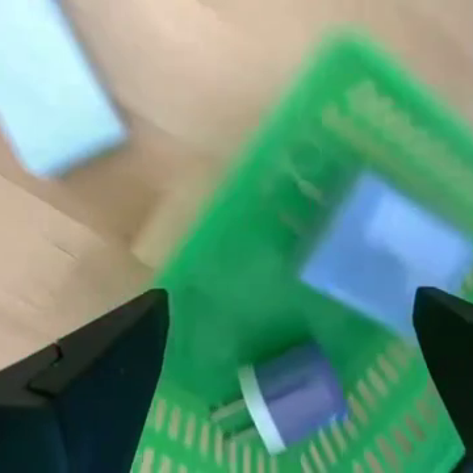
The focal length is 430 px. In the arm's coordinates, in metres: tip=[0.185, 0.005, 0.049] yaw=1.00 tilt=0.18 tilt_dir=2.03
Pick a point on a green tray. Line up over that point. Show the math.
Green tray: pixel (234, 289)
Where the gripper would land: (268, 247)
Offset right in the picture ≈ -0.014 m
Offset up in the picture ≈ -0.017 m
Picture right, in the arm's axes = (cos(yaw), sin(yaw)) = (cos(1.00), sin(1.00)) = (0.540, 0.841)
Picture up, in the arm's axes = (-sin(yaw), cos(yaw)) = (-0.841, 0.540)
Move = offset right × picture right + offset up × picture up = -0.014 × (0.540, 0.841) + (-0.017) × (-0.841, 0.540) = (0.007, -0.021) m
New position = tip + move = (0.185, 0.005) + (0.007, -0.021) = (0.192, -0.016) m
Distance to move = √(0.007² + (-0.021)²) = 0.022 m
Lined up before moving (within 0.02 m)? 0.022 ≥ 0.02, so no
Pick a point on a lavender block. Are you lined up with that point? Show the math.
Lavender block: pixel (390, 250)
Where the gripper would land: (268, 247)
Offset right in the picture ≈ 0.039 m
Offset up in the picture ≈ 0.005 m
Picture right, in the arm's axes = (cos(yaw), sin(yaw)) = (cos(1.00), sin(1.00)) = (0.540, 0.841)
Picture up, in the arm's axes = (-sin(yaw), cos(yaw)) = (-0.841, 0.540)
Move = offset right × picture right + offset up × picture up = 0.039 × (0.540, 0.841) + 0.005 × (-0.841, 0.540) = (0.017, 0.035) m
New position = tip + move = (0.185, 0.005) + (0.017, 0.035) = (0.202, 0.040) m
Distance to move = √(0.017² + 0.035²) = 0.039 m
Lined up (within 0.02 m)? 0.039 ≥ 0.02, so no
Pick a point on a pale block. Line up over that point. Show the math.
Pale block: pixel (29, 79)
Where the gripper would land: (268, 247)
Offset right in the picture ≈ -0.080 m
Offset up in the picture ≈ 0.062 m
Picture right, in the arm's axes = (cos(yaw), sin(yaw)) = (cos(1.00), sin(1.00)) = (0.540, 0.841)
Picture up, in the arm's axes = (-sin(yaw), cos(yaw)) = (-0.841, 0.540)
Move = offset right × picture right + offset up × picture up = -0.080 × (0.540, 0.841) + 0.062 × (-0.841, 0.540) = (-0.095, -0.034) m
New position = tip + move = (0.185, 0.005) + (-0.095, -0.034) = (0.090, -0.029) m
Distance to move = √((-0.095)² + (-0.034)²) = 0.101 m
Lined up before moving (within 0.02 m)? 0.101 ≥ 0.02, so no
